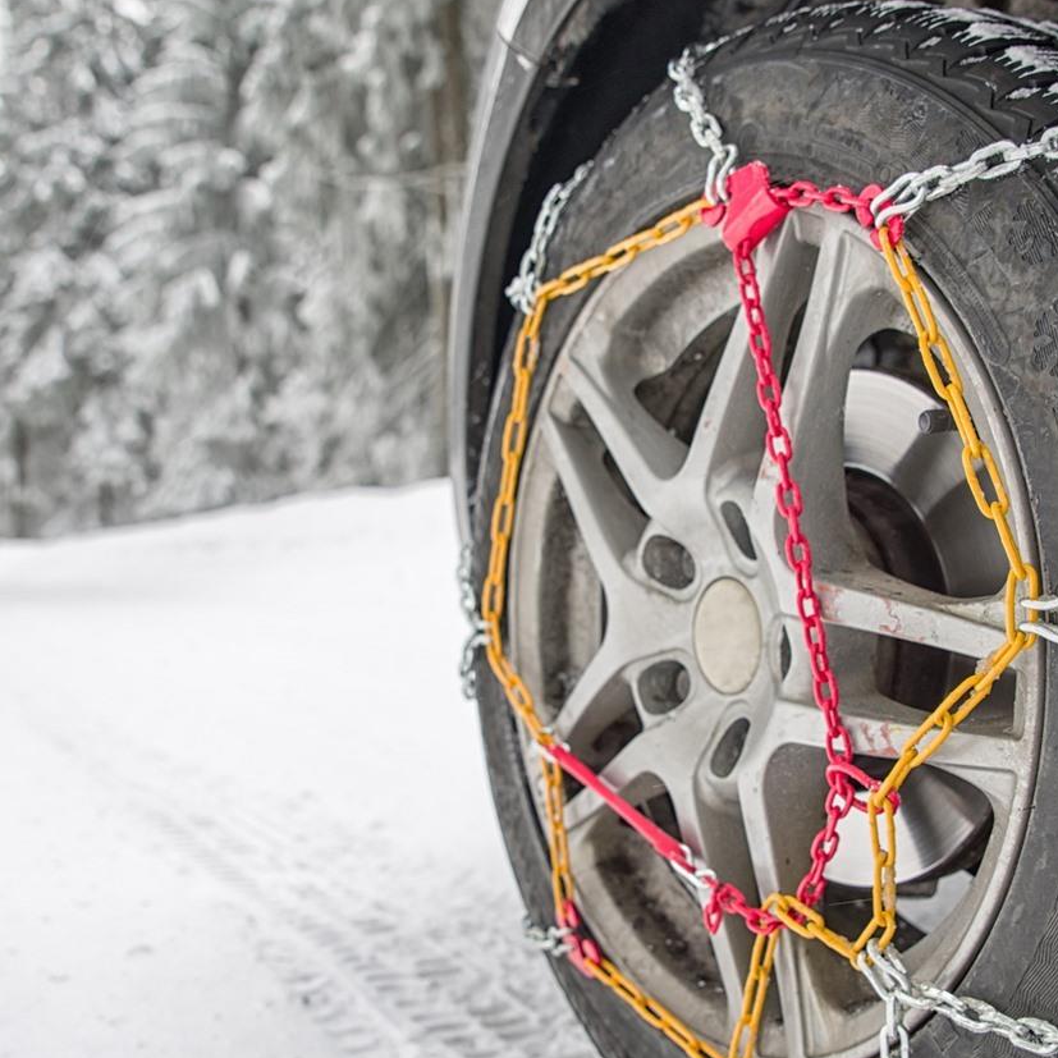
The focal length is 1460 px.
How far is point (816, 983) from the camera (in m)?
0.806
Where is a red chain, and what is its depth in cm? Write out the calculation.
Position in the image: (798, 555)
Edge pixels: (737, 917), (793, 187)
Size in pixels = sqrt((793 - 737)**2 + (917 - 187)**2) = 732 px
Physical size ~ 39.8 cm
Depth = focal length * physical size / size in pixels = 1460 * 39.8 / 732 = 79.4 cm
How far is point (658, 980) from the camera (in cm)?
92.1
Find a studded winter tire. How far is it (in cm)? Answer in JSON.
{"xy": [1047, 774], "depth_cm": 67.3}
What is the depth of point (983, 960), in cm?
69.8
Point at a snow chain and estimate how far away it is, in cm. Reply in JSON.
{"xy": [880, 798], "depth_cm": 74.0}
